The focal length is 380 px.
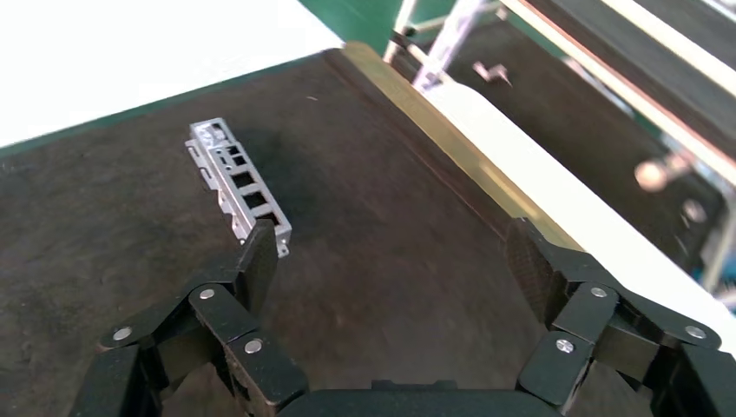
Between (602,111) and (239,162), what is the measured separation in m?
1.430

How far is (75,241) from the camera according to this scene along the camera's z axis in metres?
0.249

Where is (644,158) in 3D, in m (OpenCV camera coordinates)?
(0.926, -0.183, 1.258)

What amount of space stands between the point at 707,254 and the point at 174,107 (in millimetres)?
1332

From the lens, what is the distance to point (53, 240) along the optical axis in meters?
0.244

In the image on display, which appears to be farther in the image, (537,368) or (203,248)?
(203,248)

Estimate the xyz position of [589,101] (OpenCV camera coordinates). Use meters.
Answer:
(0.795, -0.403, 1.349)

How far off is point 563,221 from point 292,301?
37.4 centimetres

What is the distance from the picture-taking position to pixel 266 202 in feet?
0.947

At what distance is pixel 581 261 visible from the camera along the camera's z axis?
0.406 ft

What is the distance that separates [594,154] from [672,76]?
504mm

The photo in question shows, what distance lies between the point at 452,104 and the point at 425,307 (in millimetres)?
312

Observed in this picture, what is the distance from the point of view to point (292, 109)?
369mm

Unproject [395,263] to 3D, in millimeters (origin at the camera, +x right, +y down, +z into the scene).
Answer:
(23, 45, 335)

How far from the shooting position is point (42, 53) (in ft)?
1.026

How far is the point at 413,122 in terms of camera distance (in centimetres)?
41.6

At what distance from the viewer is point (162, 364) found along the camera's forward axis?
9.8 cm

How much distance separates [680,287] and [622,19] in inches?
22.95

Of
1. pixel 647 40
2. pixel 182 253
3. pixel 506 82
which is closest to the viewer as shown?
pixel 182 253

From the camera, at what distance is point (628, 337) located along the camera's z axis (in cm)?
9.9

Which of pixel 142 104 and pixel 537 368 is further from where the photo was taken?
pixel 142 104

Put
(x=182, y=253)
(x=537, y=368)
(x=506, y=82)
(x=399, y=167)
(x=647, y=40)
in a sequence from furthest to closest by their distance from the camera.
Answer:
1. (x=506, y=82)
2. (x=647, y=40)
3. (x=399, y=167)
4. (x=182, y=253)
5. (x=537, y=368)

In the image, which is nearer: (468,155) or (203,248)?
(203,248)
